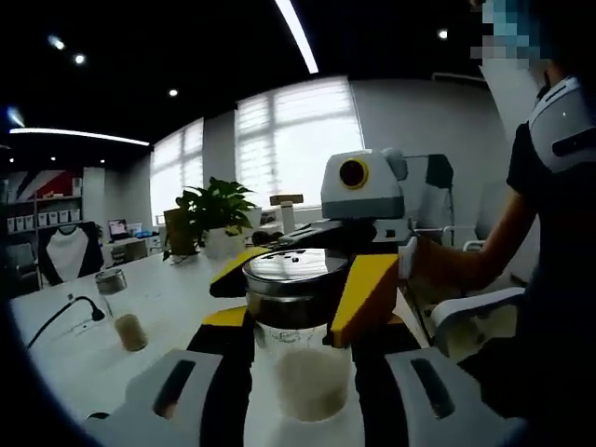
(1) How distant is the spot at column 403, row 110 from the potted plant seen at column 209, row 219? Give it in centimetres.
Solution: 237 cm.
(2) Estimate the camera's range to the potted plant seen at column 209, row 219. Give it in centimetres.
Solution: 82 cm.
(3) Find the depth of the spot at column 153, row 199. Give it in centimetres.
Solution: 320 cm.
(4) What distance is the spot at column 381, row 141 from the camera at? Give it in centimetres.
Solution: 202 cm.
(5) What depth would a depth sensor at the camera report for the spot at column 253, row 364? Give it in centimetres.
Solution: 19 cm.
